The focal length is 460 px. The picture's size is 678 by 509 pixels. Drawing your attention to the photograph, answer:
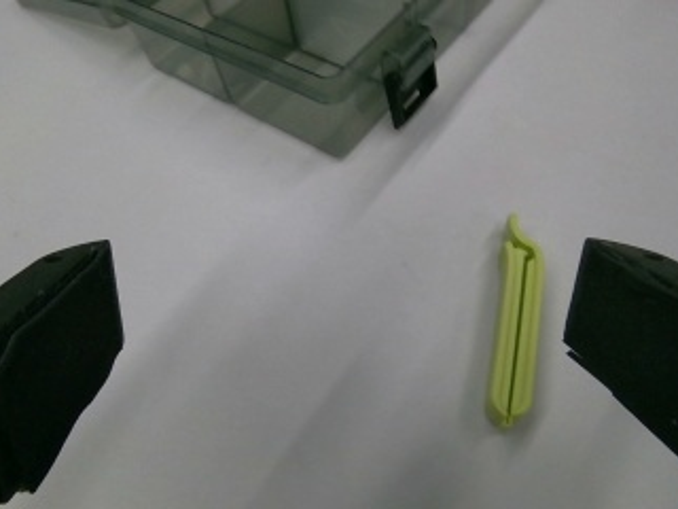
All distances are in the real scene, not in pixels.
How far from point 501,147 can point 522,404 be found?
0.10m

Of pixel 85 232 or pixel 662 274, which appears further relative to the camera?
pixel 85 232

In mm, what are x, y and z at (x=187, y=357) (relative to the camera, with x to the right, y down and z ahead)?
(-50, 34, 148)

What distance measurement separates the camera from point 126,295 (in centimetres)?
16.3

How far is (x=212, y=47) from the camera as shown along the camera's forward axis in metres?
0.17

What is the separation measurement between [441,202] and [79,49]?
0.22 m

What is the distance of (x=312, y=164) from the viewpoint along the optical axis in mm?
186

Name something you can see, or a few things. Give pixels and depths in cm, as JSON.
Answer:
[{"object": "yellow-green clip", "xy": [515, 323], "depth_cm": 14.0}]

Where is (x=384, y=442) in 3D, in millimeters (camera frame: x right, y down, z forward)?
(13, 53, 130)

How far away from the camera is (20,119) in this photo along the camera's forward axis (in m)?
0.23

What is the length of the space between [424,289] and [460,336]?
19 mm

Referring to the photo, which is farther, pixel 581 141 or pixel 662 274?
pixel 581 141

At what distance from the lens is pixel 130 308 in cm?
16.0

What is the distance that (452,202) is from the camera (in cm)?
16.9

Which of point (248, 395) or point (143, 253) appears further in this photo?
point (143, 253)

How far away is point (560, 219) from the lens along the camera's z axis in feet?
0.53

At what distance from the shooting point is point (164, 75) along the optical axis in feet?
0.75
